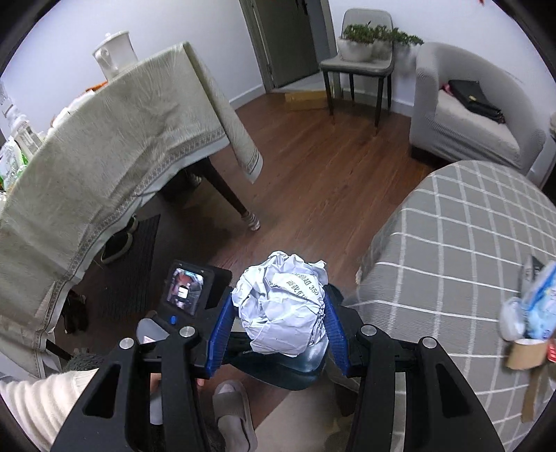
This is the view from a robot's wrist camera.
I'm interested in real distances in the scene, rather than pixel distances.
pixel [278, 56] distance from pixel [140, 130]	85.7 inches.
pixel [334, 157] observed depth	41.3 inches.
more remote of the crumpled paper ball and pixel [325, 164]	Pixel [325, 164].
